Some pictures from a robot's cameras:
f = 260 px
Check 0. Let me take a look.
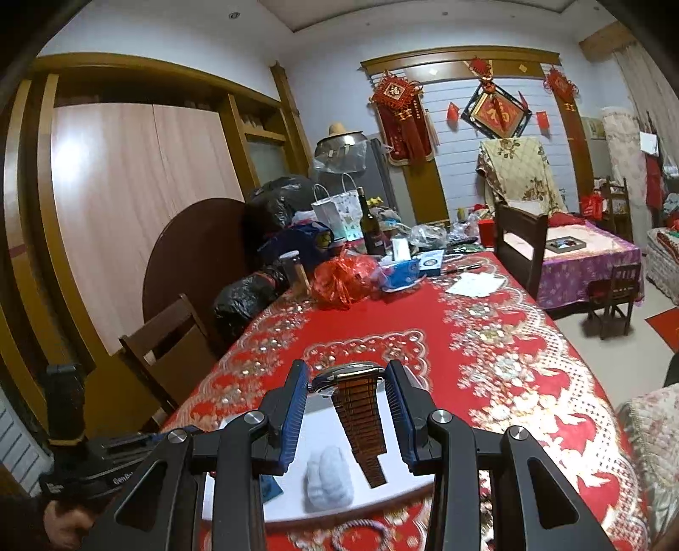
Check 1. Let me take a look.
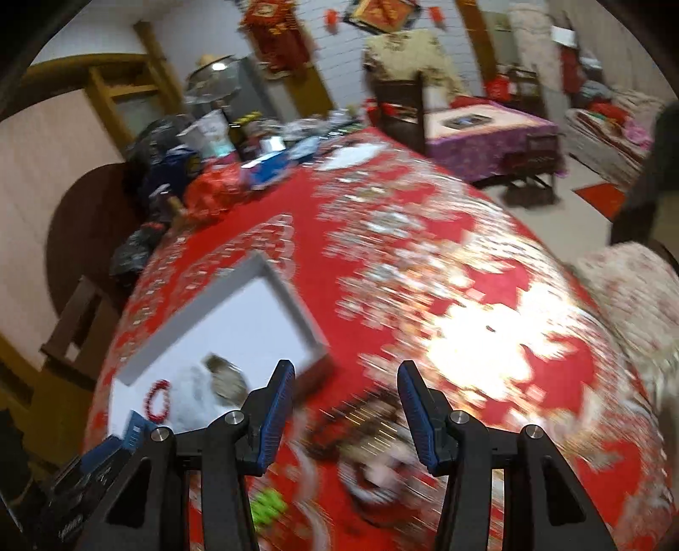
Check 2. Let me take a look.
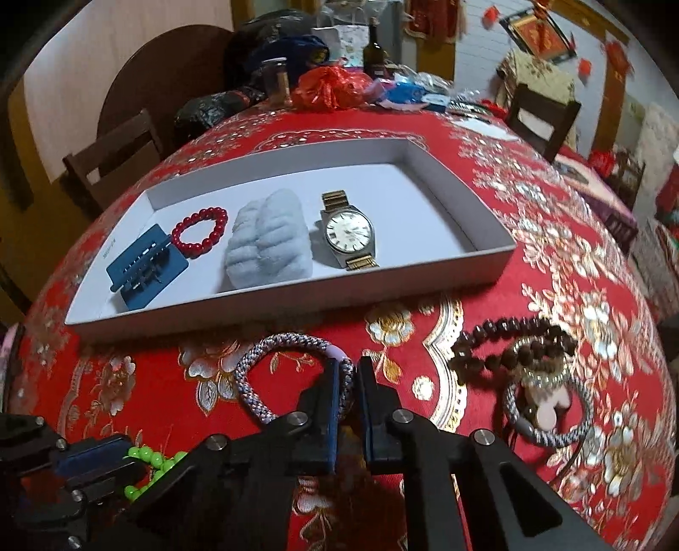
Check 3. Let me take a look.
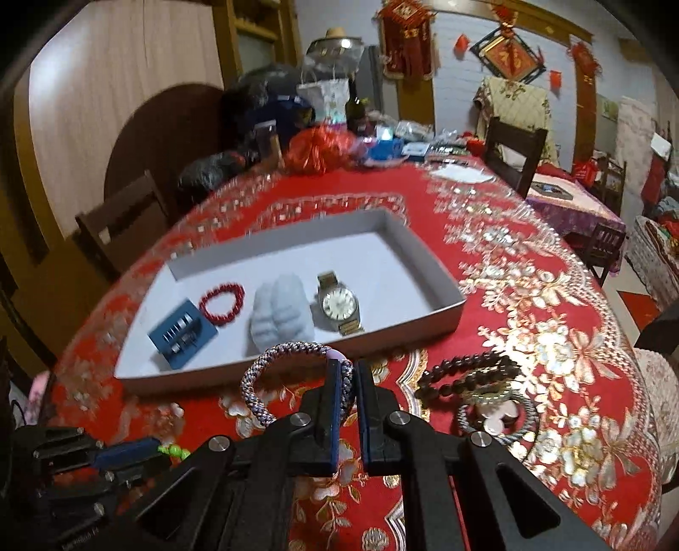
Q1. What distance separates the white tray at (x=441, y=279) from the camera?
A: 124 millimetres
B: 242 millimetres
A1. B

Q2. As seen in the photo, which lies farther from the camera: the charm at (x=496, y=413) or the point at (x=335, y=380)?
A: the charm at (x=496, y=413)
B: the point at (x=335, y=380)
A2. A

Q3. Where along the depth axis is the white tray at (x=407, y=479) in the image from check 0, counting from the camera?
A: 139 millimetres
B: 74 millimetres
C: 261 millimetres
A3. C

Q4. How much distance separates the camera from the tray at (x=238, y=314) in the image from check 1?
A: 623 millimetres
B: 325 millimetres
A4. B

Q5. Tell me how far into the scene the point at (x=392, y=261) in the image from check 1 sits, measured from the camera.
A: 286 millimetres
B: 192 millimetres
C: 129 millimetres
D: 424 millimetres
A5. A

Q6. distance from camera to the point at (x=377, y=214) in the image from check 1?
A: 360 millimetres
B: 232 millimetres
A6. A

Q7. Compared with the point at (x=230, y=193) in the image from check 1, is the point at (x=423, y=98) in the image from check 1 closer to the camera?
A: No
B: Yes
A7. B

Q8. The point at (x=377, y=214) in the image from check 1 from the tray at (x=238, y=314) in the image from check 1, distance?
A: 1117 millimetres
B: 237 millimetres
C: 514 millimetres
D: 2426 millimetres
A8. B

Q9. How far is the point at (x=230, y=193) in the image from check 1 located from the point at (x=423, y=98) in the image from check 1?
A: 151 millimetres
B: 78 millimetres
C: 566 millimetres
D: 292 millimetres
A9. C

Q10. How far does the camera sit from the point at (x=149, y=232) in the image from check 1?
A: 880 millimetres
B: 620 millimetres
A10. A

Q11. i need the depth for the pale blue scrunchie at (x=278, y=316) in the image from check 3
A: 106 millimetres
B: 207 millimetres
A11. B

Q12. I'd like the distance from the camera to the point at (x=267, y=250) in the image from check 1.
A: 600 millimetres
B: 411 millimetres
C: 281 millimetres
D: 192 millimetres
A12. B

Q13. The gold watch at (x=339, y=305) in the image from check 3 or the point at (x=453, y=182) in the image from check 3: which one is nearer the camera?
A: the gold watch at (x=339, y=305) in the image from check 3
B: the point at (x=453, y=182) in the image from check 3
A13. A

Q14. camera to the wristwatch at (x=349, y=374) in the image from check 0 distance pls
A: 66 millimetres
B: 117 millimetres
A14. B

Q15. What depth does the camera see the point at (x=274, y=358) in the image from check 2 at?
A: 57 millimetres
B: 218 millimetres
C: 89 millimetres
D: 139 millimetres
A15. D

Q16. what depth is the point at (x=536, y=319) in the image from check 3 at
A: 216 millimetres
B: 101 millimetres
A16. A

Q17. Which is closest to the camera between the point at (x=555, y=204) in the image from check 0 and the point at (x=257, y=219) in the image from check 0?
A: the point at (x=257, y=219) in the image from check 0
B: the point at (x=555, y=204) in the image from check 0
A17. A

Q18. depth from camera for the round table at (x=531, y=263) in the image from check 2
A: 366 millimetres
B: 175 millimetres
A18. B

